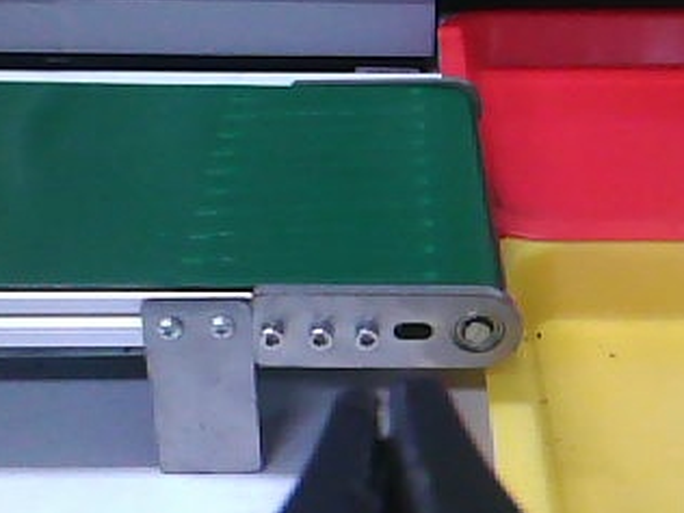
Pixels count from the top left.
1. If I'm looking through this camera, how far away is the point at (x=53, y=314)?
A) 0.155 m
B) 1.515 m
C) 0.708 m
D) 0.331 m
D
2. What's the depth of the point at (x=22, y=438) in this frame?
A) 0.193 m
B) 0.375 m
B
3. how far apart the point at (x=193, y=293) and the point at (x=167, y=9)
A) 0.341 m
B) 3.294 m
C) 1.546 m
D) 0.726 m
A
